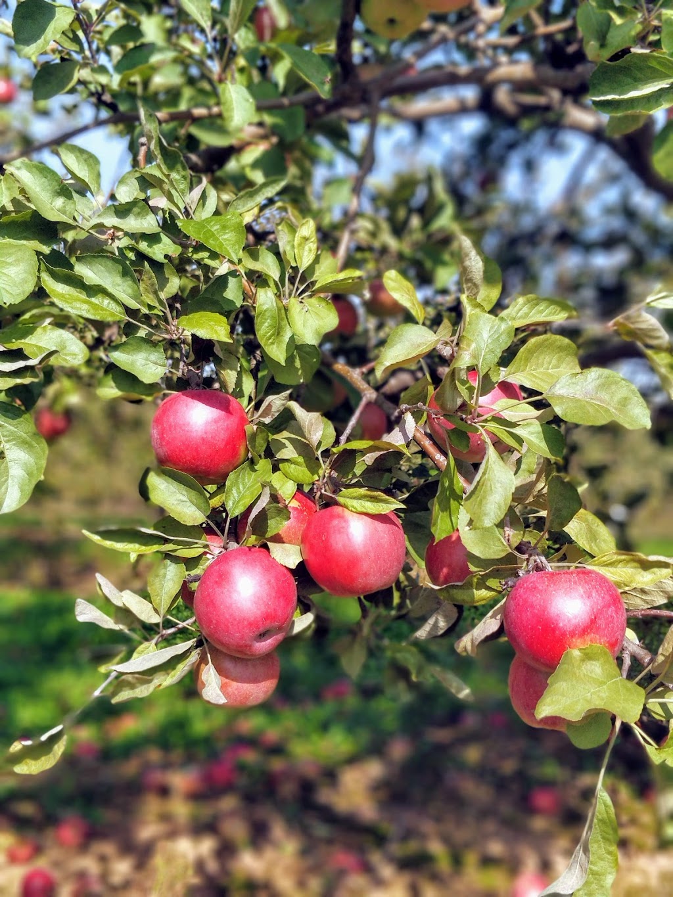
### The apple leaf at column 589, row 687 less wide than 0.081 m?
yes

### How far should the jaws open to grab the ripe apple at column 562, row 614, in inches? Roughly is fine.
about 3 in

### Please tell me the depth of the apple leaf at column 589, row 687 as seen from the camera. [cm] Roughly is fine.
about 65 cm

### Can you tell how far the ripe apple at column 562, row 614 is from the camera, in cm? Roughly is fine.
about 68 cm

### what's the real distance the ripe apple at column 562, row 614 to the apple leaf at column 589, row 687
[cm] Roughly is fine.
about 5 cm

